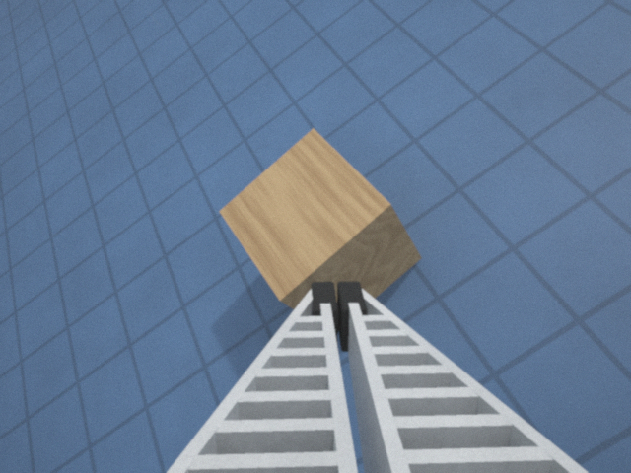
Depth difference? the spot at pixel (x=531, y=72) vs. the cube at pixel (x=318, y=225). (in centimeters) 4.5
How far into the scene is the spot at pixel (x=89, y=277), counting from the camera? (in centimeters) 26.3
Give me the depth of the spot at pixel (x=595, y=10). (in centimeters) 20.5
distance camera the spot at pixel (x=521, y=217)
(in centimeters) 18.1
At what distance from the camera does the spot at pixel (x=77, y=401) appear? (in centimeters) 23.1
For the spot at pixel (x=167, y=147) and the spot at pixel (x=592, y=258), whose distance to the camera is larger? spot at pixel (x=167, y=147)
In three-dimensional space, how far apart are the cube at pixel (x=318, y=225) and the spot at pixel (x=531, y=72)? (in centimeters) 12.2
